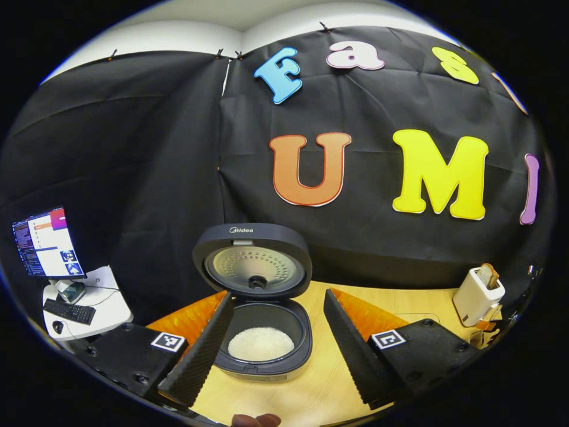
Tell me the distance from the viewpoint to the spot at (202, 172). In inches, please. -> 31.0 in.
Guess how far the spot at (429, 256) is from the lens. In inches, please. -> 18.6 in.
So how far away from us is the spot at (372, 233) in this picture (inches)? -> 22.3 in.
